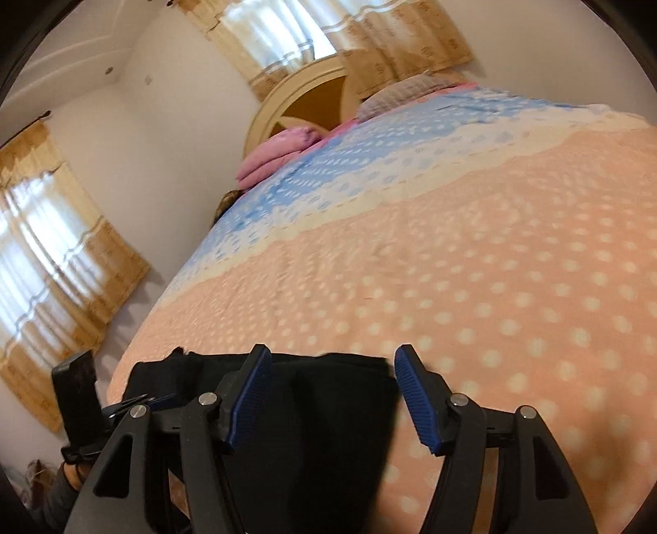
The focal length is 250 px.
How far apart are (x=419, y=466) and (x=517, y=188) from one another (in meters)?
0.231

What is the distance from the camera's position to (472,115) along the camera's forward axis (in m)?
0.412

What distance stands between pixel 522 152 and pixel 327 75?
5.372ft

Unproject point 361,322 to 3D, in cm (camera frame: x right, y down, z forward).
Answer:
(2.2, 2.7, 17.6)

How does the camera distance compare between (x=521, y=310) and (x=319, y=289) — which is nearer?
(x=521, y=310)

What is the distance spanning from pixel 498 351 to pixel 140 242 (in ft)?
7.205

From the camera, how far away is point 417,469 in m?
0.087

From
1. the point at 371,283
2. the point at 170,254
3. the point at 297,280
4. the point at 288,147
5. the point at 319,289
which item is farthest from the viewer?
the point at 170,254

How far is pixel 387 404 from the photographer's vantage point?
0.379ft

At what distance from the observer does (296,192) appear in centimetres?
70.0

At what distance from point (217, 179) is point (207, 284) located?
1953 mm

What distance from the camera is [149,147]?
1681 millimetres

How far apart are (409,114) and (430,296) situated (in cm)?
90.1

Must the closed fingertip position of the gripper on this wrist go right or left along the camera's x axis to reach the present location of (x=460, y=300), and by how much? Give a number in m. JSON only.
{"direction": "right", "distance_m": 0.077}

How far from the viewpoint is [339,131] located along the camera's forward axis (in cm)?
129.5

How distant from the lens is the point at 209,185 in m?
2.120

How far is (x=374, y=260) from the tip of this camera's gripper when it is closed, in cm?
11.8

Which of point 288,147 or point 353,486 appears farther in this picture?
point 288,147

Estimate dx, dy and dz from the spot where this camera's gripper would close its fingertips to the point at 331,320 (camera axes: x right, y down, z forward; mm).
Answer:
(0, -7, 68)

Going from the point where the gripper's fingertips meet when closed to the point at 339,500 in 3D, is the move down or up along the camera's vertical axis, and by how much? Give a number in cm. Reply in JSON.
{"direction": "down", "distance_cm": 6.9}

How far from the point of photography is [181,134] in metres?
1.751

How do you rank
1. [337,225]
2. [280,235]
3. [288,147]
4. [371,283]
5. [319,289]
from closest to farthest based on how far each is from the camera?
1. [371,283]
2. [319,289]
3. [337,225]
4. [280,235]
5. [288,147]

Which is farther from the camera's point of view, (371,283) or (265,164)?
(265,164)

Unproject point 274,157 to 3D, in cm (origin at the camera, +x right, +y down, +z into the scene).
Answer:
(-34.1, -77.0, 138.7)

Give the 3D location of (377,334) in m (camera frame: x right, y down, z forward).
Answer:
(0.031, 0.033, 0.161)

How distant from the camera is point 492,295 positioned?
122 millimetres
